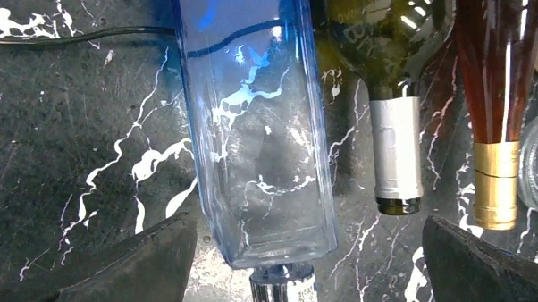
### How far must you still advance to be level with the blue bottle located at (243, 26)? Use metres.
It's 0.072 metres.

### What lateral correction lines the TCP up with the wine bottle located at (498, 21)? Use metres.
0.118 metres right, more or less.

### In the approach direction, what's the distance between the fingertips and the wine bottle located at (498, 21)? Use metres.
0.147 metres from the fingertips.

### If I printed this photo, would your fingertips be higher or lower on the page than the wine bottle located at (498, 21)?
The fingertips are lower in the photo.

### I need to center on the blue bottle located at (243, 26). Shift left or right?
For the blue bottle located at (243, 26), it's left.

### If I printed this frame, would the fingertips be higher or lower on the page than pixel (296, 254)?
In the frame, the fingertips appear higher than pixel (296, 254).

